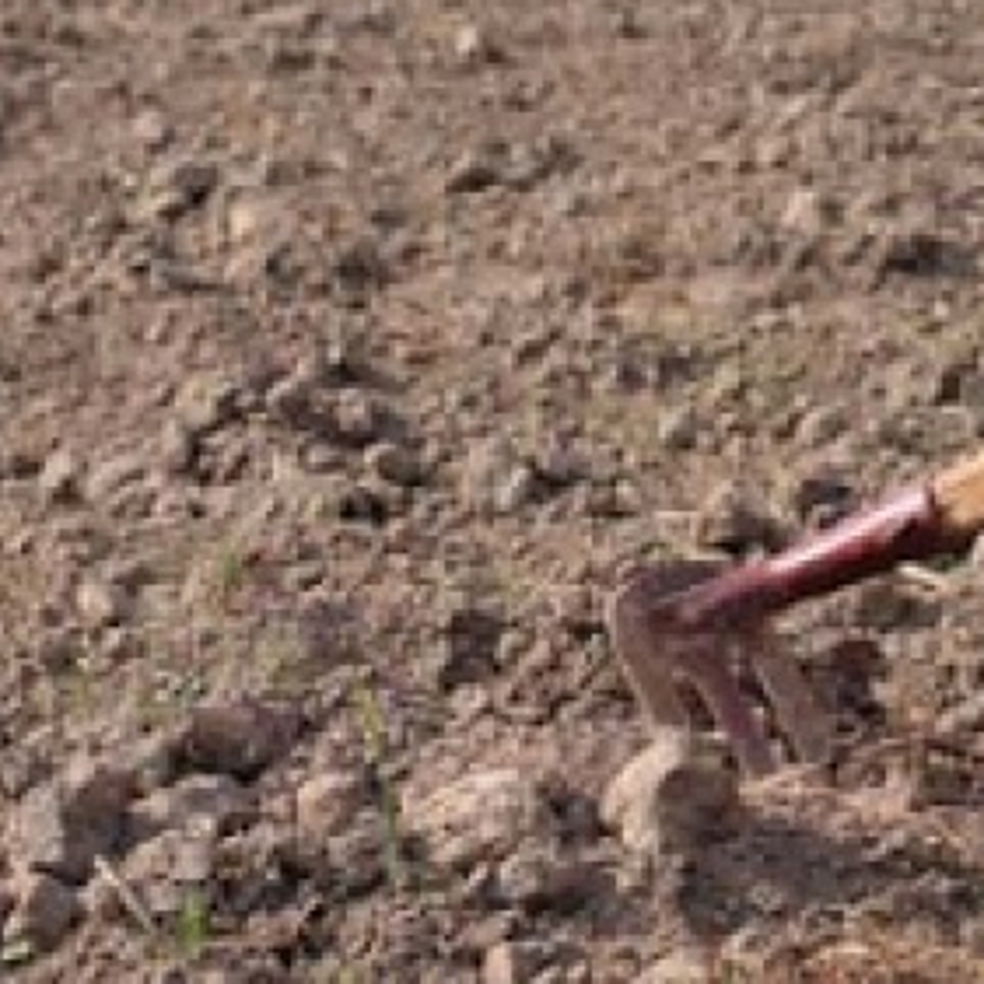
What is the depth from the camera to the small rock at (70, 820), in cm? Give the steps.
Edges: (9, 820), (128, 820)
Actual size parallel to the image plane ≈ 9.2 cm
Apparent size = 128 - 9 = 119 px
Focal length ≈ 6590 px
Depth = focal length × actual size / apparent size = 6590 × 9.2 / 119 = 509.5 cm
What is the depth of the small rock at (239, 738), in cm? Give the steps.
Edges: (181, 728), (292, 745)
Actual size parallel to the image plane ≈ 9.2 cm
Apparent size = √((292 - 181)² + (745 - 728)²) = 112 px
Depth = focal length × actual size / apparent size = 6590 × 9.2 / 112 = 541.3 cm
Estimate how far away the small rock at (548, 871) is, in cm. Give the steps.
Edges: (492, 876), (592, 876)
Actual size parallel to the image plane ≈ 7.5 cm
Apparent size = 592 - 492 = 100 px
Depth = focal length × actual size / apparent size = 6590 × 7.5 / 100 = 494.2 cm
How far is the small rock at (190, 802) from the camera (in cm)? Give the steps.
Edges: (132, 809), (250, 802)
Actual size parallel to the image plane ≈ 9.2 cm
Apparent size = √((250 - 132)² + (809 - 802)²) = 118 px
Depth = focal length × actual size / apparent size = 6590 × 9.2 / 118 = 513.8 cm
